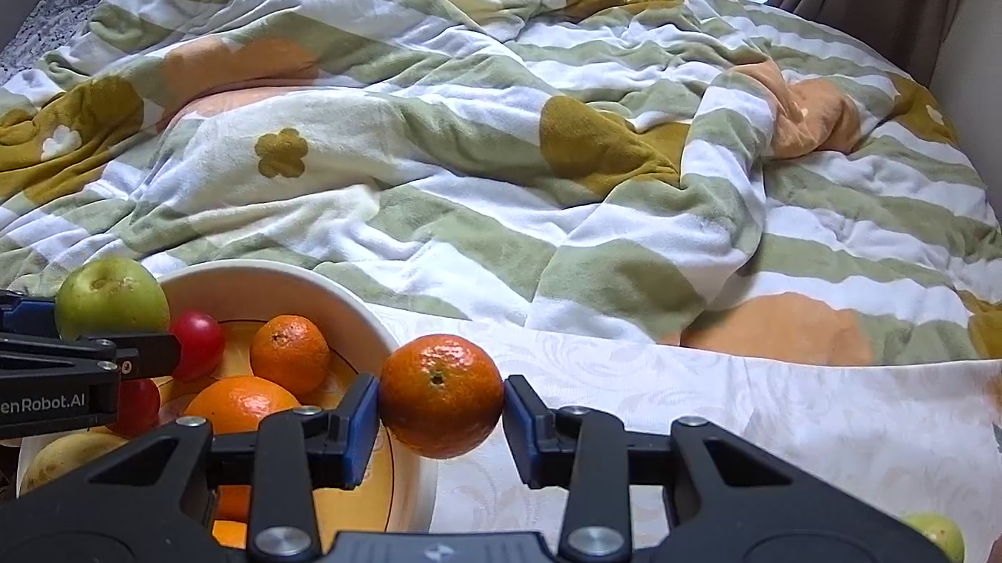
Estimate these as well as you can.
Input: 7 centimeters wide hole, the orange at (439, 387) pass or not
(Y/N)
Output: Y
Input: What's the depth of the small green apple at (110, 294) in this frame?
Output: About 18.5 centimeters from the camera.
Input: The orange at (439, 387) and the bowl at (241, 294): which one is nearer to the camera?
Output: the orange
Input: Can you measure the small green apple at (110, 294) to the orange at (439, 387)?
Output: Somewhere around 14.7 centimeters.
